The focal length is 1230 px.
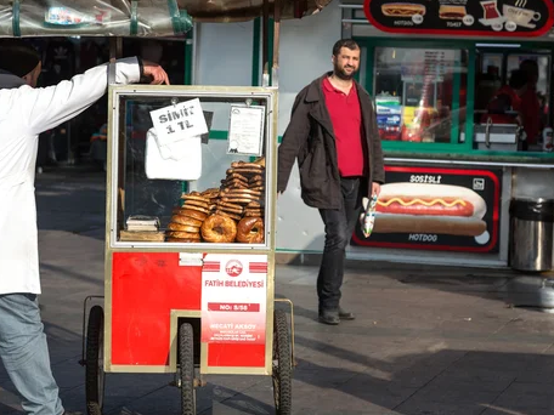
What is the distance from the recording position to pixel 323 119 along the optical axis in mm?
8781

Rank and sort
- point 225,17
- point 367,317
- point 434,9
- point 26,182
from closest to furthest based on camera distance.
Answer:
point 26,182 < point 225,17 < point 367,317 < point 434,9

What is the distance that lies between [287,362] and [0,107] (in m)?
1.90

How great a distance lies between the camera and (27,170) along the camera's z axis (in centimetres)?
601

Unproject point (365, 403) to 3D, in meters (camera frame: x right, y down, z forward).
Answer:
(0.49, 1.09, 6.81)

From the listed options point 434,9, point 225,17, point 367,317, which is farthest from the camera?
point 434,9

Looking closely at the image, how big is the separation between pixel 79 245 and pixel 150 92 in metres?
7.40

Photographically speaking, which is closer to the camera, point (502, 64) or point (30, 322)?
point (30, 322)

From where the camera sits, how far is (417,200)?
11.9 m

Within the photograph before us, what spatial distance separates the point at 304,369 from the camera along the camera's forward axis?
764cm

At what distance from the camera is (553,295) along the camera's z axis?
977 cm

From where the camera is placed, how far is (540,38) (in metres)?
11.8

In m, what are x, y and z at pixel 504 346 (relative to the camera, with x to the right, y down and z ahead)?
(1.56, 0.95, 8.43)

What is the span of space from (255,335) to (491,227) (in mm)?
6045

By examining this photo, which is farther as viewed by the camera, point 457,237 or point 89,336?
point 457,237

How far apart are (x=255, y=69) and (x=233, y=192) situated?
5.71 meters

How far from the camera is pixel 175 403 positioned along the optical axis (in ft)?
22.2

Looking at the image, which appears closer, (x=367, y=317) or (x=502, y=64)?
(x=367, y=317)

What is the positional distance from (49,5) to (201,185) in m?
2.11

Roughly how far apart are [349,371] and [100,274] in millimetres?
4317

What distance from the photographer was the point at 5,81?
601cm

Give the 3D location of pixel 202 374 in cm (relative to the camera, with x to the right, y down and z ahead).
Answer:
(-39, 88, 648)

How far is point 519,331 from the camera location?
354 inches
